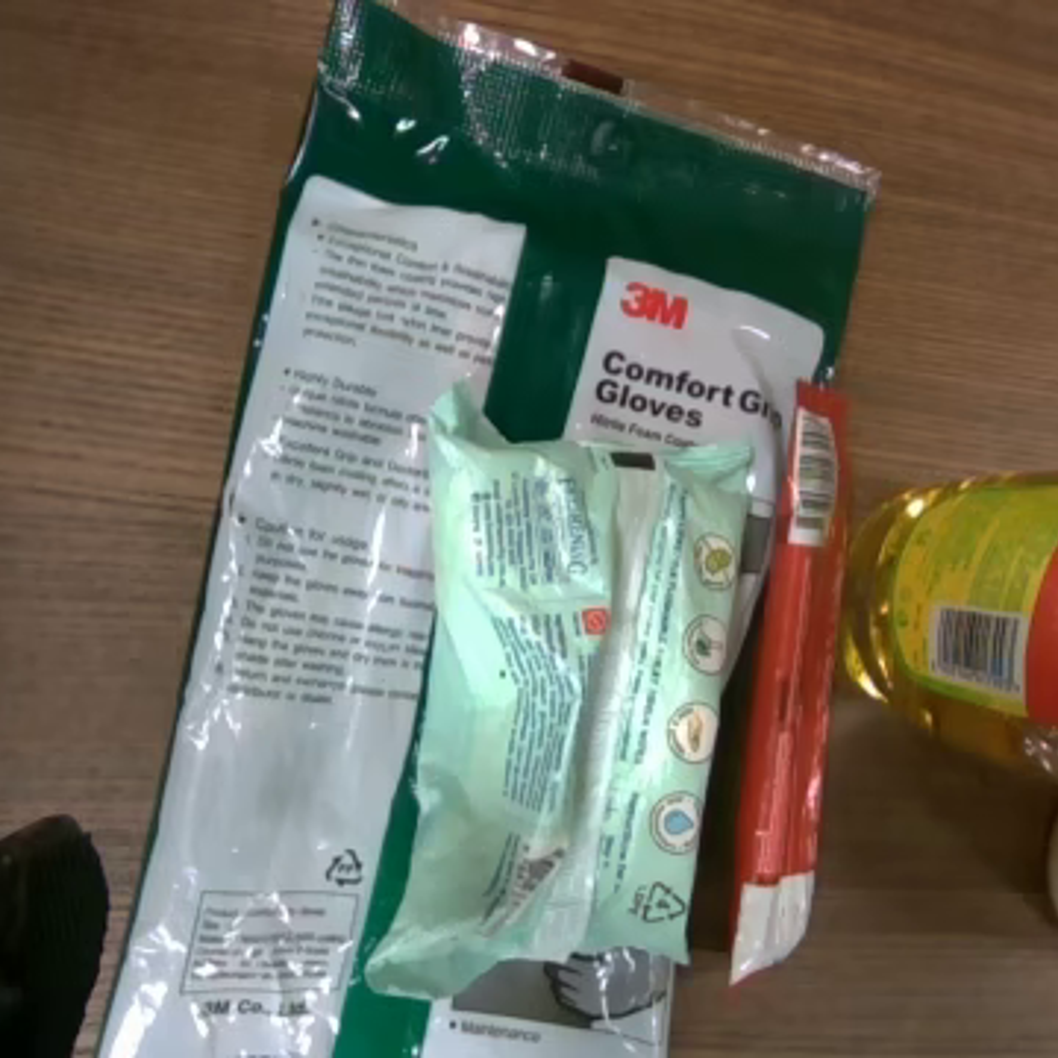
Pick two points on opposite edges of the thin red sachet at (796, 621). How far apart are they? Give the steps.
Physical size ≈ 14.4 cm
Endpoints: (765, 968), (818, 382)
Size in the image = √((818 − 765)² + (968 − 382)²) = 588 px
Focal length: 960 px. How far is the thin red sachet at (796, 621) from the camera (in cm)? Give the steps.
Depth = focal length × physical size ÷ size in the image = 960 × 14.4 ÷ 588 = 23.5 cm
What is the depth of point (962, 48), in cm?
26.2
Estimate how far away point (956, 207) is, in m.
0.262
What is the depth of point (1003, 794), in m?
0.268
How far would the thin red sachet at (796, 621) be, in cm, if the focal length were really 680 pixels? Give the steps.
Depth = focal length × physical size ÷ size in the image = 680 × 14.4 ÷ 588 = 16.7 cm
